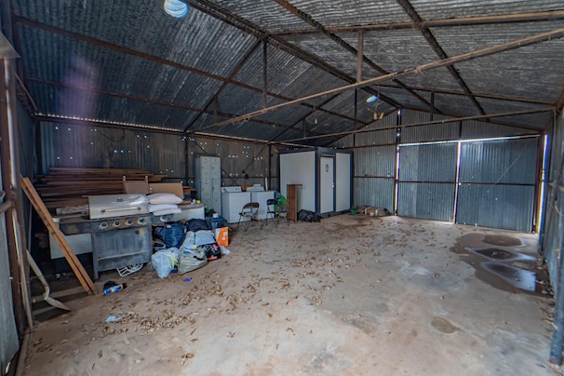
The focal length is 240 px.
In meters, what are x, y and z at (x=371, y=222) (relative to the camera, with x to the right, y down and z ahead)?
(3.29, 1.27, 8.59)

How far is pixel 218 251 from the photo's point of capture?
16.5ft

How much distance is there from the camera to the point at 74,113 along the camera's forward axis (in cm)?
565

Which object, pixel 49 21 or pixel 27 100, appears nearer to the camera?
pixel 49 21

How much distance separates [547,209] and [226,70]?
7.30 m

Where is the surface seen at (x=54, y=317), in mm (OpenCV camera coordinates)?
(-2859, 1632, 3047)

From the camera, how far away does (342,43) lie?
4.18m

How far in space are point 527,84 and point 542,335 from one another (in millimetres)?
3847

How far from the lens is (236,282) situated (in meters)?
3.94

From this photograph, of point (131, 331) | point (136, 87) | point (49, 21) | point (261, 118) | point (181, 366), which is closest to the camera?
point (181, 366)

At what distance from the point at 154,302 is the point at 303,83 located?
594 centimetres

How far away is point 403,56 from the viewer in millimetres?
4125

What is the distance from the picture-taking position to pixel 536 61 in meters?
3.10

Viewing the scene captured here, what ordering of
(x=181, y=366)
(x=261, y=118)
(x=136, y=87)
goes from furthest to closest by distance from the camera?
1. (x=261, y=118)
2. (x=136, y=87)
3. (x=181, y=366)

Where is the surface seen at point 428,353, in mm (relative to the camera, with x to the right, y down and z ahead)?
(1468, 1647, 2354)

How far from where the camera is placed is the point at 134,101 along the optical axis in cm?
574

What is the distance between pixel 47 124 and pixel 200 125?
3.50 metres

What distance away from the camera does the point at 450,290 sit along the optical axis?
362 cm

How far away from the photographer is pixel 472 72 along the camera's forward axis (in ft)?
13.3

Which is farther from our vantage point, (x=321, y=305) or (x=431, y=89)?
(x=431, y=89)

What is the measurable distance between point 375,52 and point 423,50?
32.1 inches

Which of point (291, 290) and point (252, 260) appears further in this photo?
point (252, 260)

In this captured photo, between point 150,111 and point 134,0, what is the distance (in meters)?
3.39
